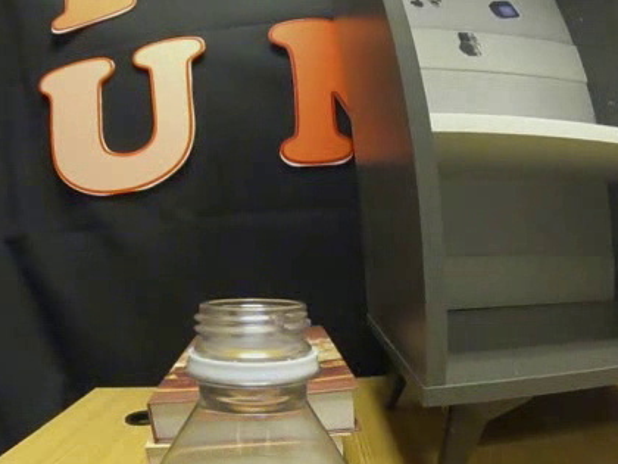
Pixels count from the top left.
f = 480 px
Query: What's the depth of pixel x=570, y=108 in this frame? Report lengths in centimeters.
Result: around 60.7 cm
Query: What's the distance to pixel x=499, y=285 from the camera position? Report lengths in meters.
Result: around 0.567 m
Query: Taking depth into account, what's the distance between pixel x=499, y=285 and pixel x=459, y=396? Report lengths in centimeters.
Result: around 30.9 cm
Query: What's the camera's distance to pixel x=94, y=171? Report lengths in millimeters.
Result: around 765 mm
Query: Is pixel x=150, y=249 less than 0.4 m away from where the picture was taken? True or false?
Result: false
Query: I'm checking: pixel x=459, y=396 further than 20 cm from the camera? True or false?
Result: true
